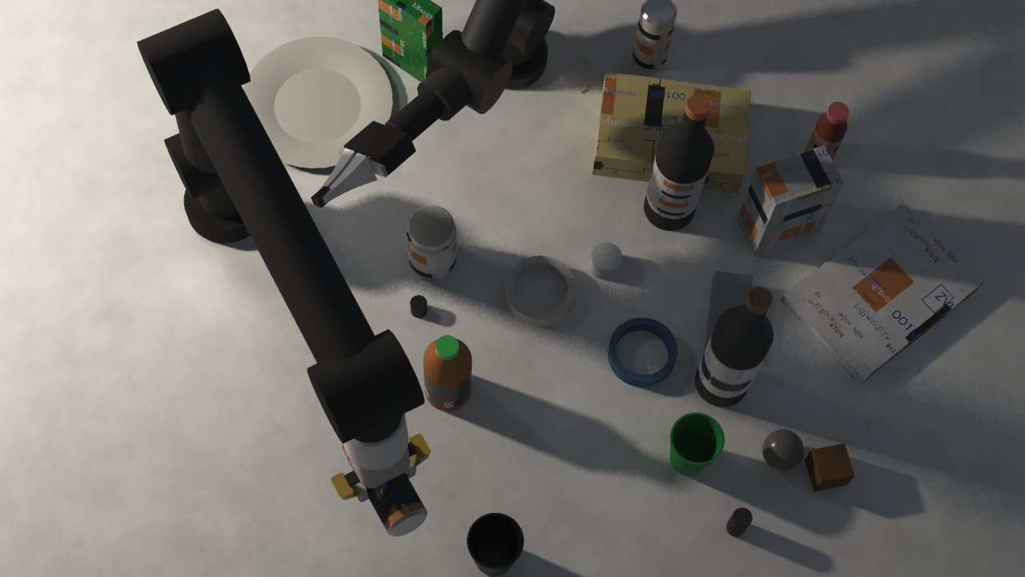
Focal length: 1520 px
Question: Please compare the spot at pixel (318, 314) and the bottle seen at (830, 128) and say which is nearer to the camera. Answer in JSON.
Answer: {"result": "spot at pixel (318, 314)"}

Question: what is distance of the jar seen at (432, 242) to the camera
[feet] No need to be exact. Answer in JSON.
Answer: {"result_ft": 7}

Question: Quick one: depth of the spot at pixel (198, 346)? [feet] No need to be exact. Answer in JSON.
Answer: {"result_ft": 7}

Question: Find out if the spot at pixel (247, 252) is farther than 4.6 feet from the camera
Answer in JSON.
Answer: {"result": true}

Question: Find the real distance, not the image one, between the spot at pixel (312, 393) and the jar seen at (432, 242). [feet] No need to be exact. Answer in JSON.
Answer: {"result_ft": 1}

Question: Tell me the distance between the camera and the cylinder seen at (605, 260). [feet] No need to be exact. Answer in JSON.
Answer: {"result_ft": 7}

